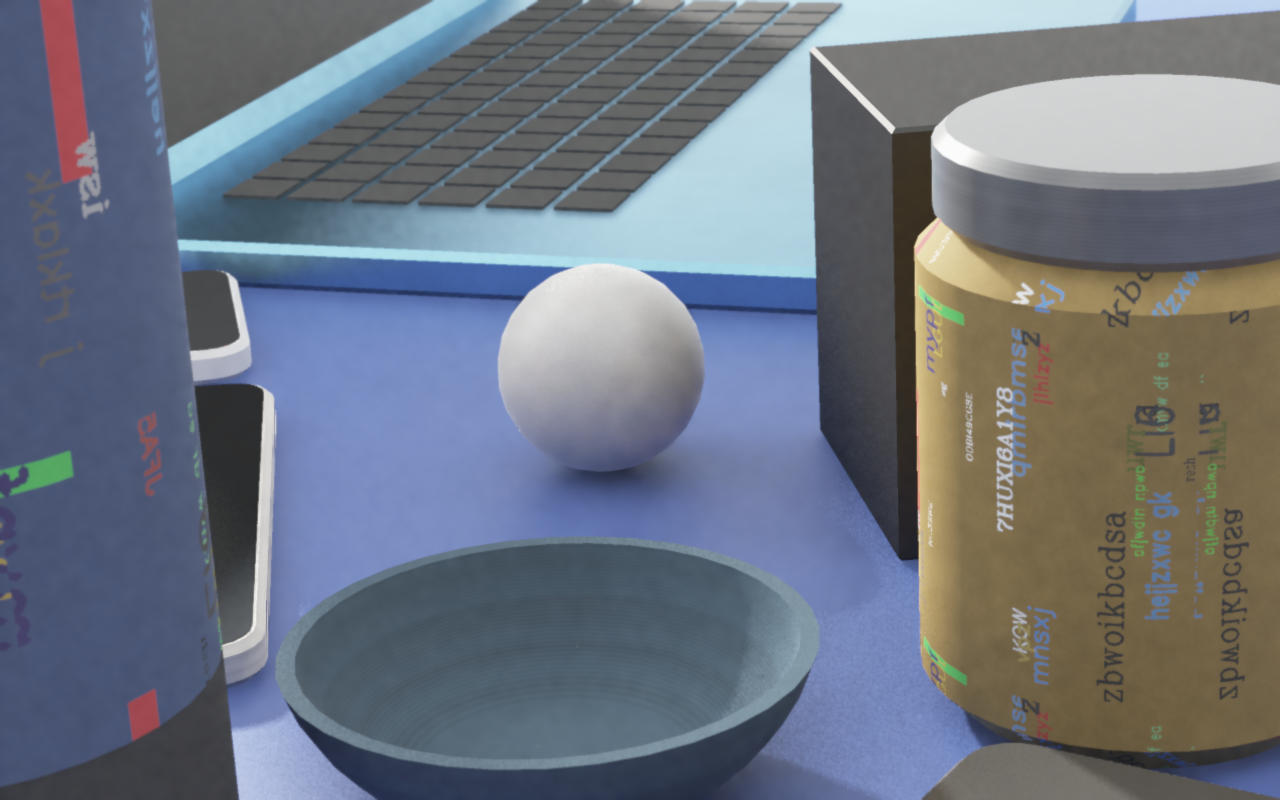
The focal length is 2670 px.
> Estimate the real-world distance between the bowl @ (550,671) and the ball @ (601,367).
That's roughly 9.5 cm.
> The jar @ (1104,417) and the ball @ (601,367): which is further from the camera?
My answer is the ball.
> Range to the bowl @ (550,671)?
44.8 cm.
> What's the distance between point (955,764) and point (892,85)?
It comes to 14.2 cm.
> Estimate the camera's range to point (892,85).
The depth is 50.4 cm.
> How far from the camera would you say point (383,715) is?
Approximately 43.1 cm.
